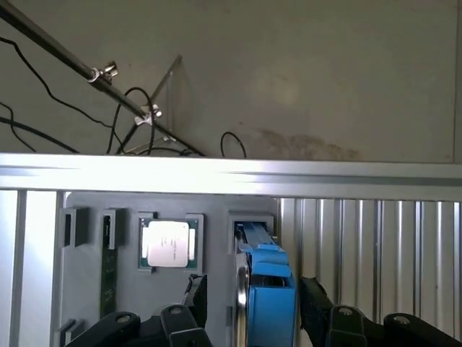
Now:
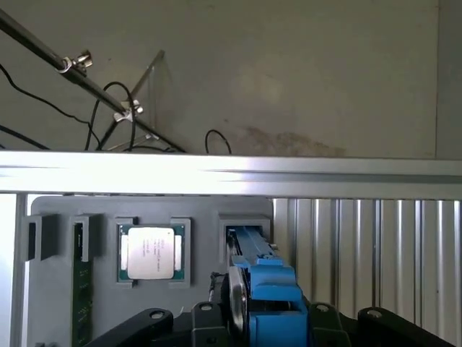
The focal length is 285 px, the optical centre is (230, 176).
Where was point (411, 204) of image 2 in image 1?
[412, 204]
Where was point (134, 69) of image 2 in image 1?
[154, 74]
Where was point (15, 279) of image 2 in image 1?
[52, 264]
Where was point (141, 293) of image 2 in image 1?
[159, 278]
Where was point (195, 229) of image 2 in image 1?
[208, 224]
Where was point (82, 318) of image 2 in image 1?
[108, 298]
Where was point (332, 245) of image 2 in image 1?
[334, 241]
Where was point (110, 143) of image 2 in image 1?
[131, 144]
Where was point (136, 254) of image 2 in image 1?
[155, 244]
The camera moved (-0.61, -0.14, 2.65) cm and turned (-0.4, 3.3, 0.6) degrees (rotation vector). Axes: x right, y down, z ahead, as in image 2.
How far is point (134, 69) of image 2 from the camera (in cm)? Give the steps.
Match in image 1: (154, 74)
Lens distortion: small
Corrected for the turn = (154, 74) rotated by (0.4, -3.3, -0.6) degrees = (135, 71)
Disparity in y = 71 - 69 = 2 px, too small to triangulate
Depth ≈ 109.3 cm
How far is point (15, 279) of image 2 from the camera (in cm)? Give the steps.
Match in image 1: (52, 264)
Lens distortion: small
Corrected for the turn = (52, 264) rotated by (0.4, -3.3, -0.6) degrees = (30, 267)
Disparity in x = 30 - 15 = 15 px
Pixels from centre = 30 - 230 = -200 px
Depth = (focal length × move right - pixels from centre × move ahead) / disparity = (285 × (-0.61) - (-200) × 2.65) / 15 = (-173.85 - (-530)) / 15 = 356.15 / 15 = 23.7 cm
